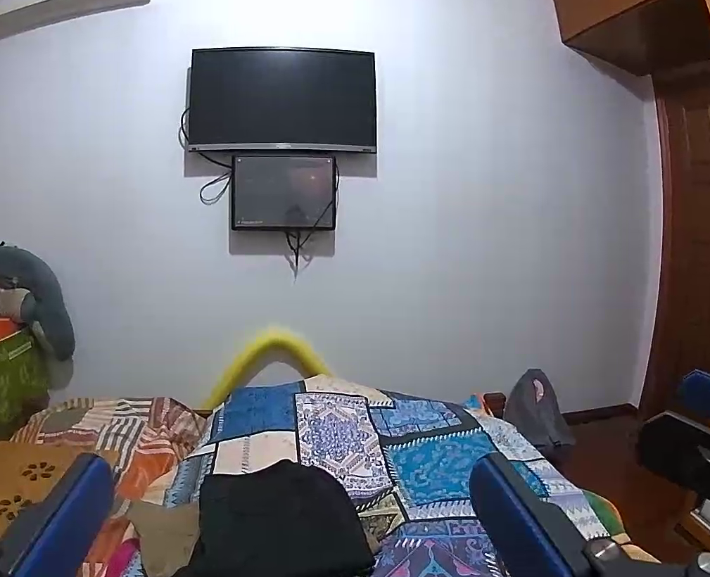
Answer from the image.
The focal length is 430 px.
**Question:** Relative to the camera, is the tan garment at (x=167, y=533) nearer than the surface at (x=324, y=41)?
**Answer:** Yes

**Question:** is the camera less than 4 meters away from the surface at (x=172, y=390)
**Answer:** Yes

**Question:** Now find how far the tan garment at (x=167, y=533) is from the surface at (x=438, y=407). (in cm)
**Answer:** It comes to 68.3 centimeters.

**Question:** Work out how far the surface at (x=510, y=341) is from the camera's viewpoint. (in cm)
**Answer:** Maybe 197.1 centimeters.

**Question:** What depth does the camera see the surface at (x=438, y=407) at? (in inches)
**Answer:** Depth: 39.1 inches.

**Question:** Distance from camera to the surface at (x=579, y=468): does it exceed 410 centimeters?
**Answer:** No

